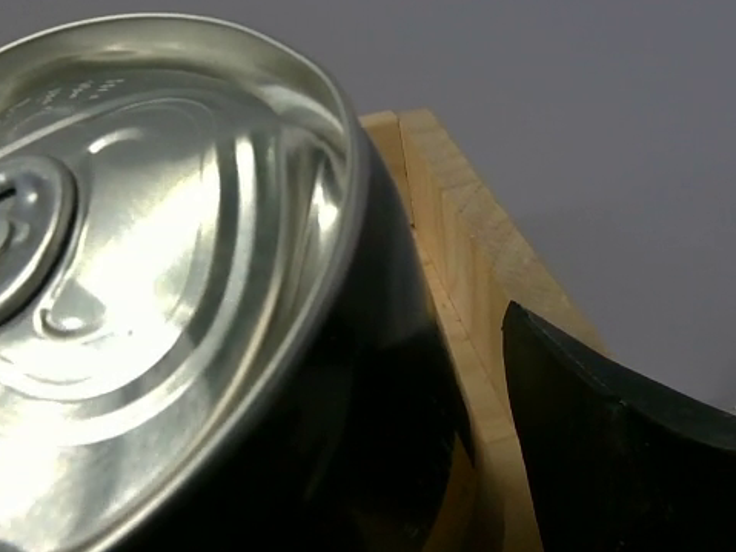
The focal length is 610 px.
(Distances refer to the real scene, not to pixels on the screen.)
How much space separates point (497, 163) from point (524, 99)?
0.046 meters

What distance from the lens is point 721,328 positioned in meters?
0.572

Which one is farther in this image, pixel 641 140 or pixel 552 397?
pixel 641 140

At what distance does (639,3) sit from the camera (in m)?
0.346

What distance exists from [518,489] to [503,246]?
7.3 cm

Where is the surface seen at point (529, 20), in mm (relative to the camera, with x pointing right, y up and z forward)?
(93, 147, 340)

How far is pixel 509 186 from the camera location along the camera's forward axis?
413 mm

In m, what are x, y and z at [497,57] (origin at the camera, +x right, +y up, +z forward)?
(0.076, 0.129, 0.351)

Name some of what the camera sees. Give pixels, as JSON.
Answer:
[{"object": "can", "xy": [120, 345]}]

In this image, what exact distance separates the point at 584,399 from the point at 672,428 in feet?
0.062

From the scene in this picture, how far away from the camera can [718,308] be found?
1.808 ft

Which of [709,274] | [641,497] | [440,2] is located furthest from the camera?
[709,274]

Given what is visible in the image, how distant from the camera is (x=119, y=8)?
294 millimetres

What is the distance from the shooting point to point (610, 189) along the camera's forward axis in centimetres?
43.4

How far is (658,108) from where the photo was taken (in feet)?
1.295

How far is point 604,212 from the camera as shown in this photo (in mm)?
446

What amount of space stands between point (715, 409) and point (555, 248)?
1.272 feet

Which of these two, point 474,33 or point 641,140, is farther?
point 641,140
